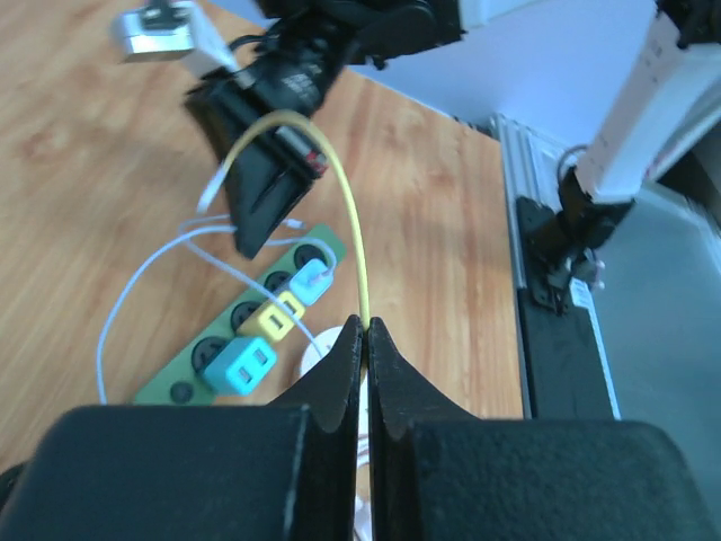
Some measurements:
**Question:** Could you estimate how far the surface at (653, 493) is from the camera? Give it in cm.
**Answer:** 3.0 cm

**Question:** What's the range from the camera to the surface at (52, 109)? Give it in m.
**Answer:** 0.439 m

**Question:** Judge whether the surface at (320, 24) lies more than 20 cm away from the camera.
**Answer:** Yes

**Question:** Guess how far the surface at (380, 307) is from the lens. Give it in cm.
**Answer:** 48.3 cm

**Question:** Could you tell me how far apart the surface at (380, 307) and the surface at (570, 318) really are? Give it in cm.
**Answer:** 28.6 cm

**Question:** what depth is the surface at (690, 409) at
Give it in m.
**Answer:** 0.608 m

